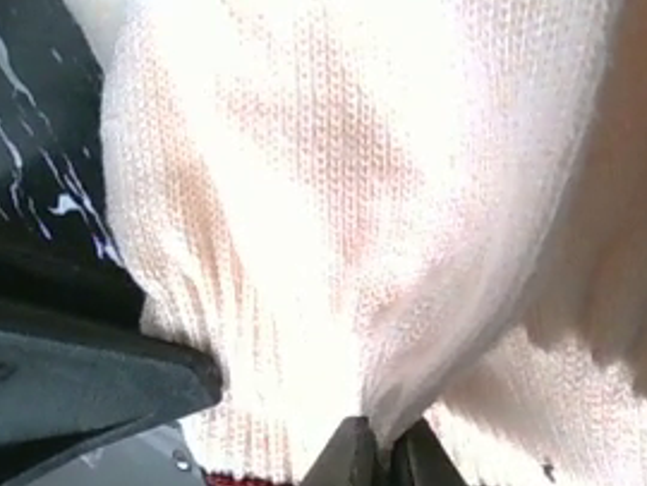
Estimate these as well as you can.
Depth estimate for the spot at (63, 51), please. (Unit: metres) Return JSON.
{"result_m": 0.235}
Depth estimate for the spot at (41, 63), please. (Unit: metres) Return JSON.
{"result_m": 0.248}
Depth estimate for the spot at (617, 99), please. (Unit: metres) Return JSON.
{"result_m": 0.110}
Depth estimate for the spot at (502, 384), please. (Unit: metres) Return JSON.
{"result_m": 0.144}
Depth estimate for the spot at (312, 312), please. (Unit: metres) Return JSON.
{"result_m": 0.151}
